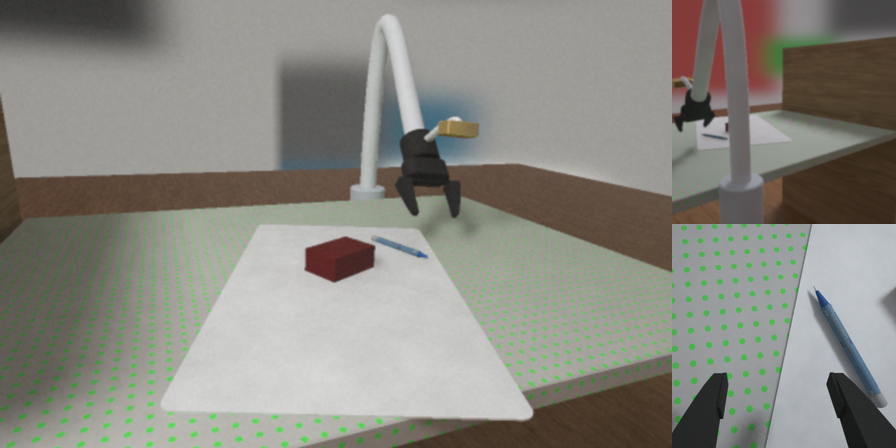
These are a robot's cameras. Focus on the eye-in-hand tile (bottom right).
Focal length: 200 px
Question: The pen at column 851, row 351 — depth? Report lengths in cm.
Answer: I'd say 19.4 cm.

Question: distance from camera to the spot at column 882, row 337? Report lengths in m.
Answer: Roughly 0.215 m.

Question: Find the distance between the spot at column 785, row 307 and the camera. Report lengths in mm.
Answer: About 202 mm.

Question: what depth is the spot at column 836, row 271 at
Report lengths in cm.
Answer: It's 21.9 cm away.

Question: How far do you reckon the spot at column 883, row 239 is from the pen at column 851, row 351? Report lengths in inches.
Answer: Roughly 5.6 in in a straight line.

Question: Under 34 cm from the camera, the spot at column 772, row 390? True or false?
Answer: true

